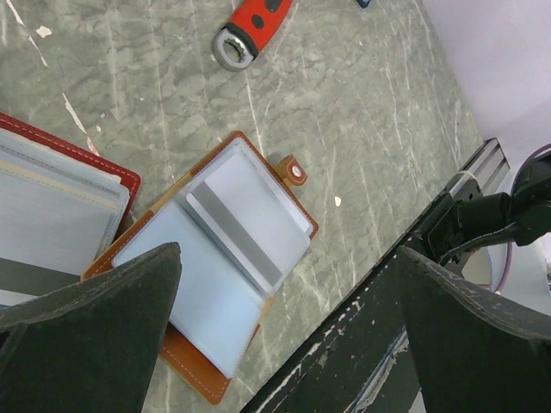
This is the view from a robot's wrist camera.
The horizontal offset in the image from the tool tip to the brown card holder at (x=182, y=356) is 6 centimeters left.
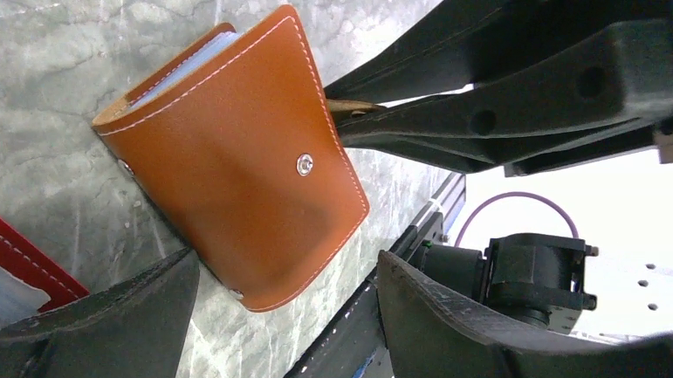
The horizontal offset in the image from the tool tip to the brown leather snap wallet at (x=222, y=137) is 2 centimeters left.
